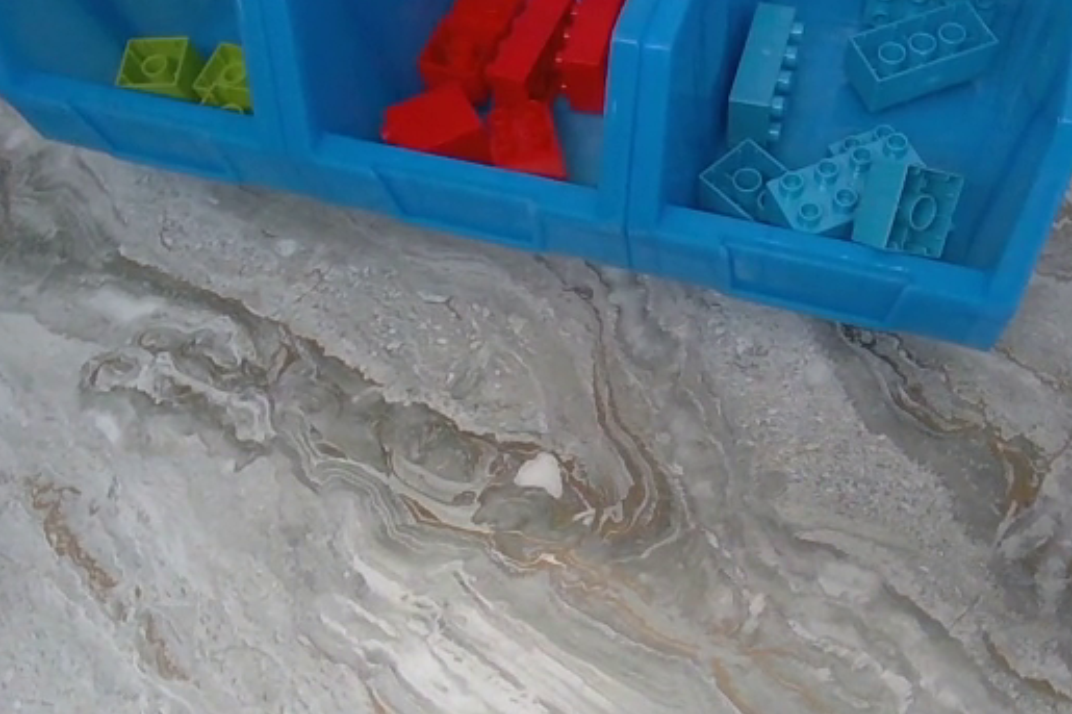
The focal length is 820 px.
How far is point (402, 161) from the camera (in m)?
0.34
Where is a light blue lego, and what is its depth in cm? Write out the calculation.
Pixel: (925, 55)
Edges: (847, 78), (989, 31)
Apparent size = √((989 − 847)² + (78 − 31)²) = 150 px
Actual size ≈ 7.0 cm
Depth = focal length × actual size / apparent size = 820 × 7.0 / 150 = 38.3 cm
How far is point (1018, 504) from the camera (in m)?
0.33
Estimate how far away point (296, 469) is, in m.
0.35
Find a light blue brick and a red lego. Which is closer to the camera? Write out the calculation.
Light blue brick: at (906, 213), depth ≈ 30.5 cm
Red lego: at (521, 130), depth ≈ 38.2 cm
Compare the depths: 30.5 < 38.2
Closer: light blue brick
